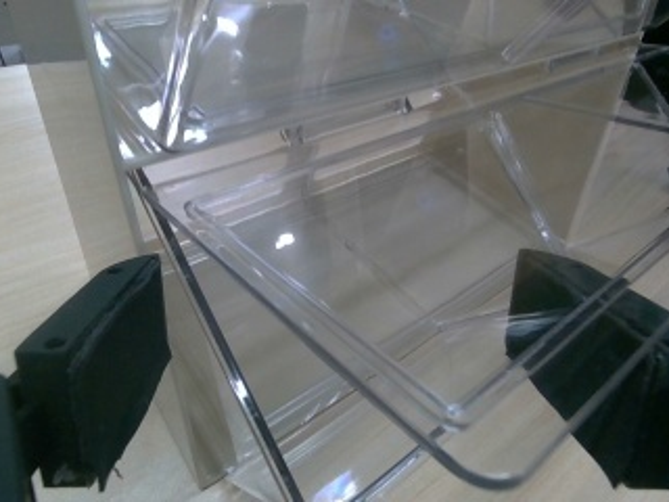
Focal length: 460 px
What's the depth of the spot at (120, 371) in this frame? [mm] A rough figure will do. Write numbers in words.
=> Seventy-four millimetres
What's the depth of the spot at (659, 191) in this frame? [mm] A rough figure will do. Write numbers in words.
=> Three hundred ninety-one millimetres
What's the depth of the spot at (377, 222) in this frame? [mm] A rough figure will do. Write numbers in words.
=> Two hundred ninety-three millimetres
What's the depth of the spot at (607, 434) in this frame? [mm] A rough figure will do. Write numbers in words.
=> Seventy-seven millimetres
